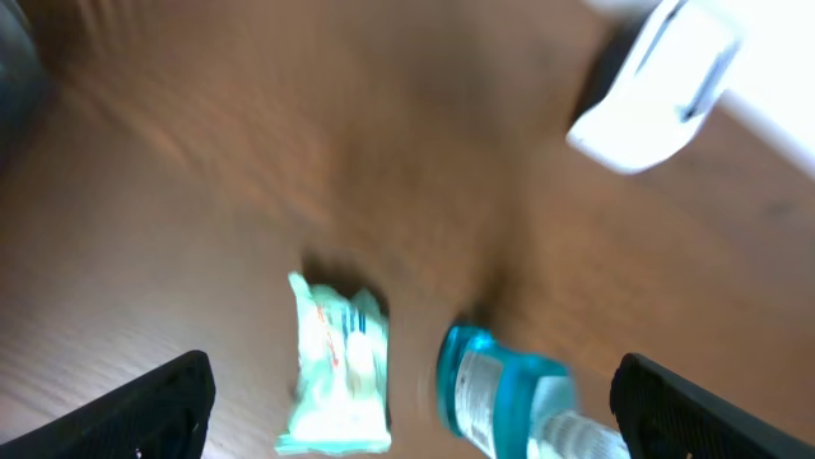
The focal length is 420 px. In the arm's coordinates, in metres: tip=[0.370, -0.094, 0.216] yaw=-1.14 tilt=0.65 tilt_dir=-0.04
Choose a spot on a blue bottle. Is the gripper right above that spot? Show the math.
Blue bottle: at (504, 389)
Spot straight below the gripper: (313, 311)
Offset right in the image ≈ 0.102 m
Offset up in the image ≈ -0.041 m
Image right, in the arm's axes = (cos(yaw), sin(yaw)) = (cos(-1.14), sin(-1.14)) = (0.418, -0.909)
Image up, in the arm's axes = (-sin(yaw), cos(yaw)) = (0.909, 0.418)
Move = offset right × image right + offset up × image up = 0.102 × (0.418, -0.909) + (-0.041) × (0.909, 0.418) = (0.005, -0.110) m
Goal = tip + move = (0.370, -0.094) + (0.005, -0.110) = (0.375, -0.204) m
Length of the move = √(0.005² + (-0.110)²) = 0.110 m
Lined up (within 0.02 m)? 0.110 ≥ 0.02, so no
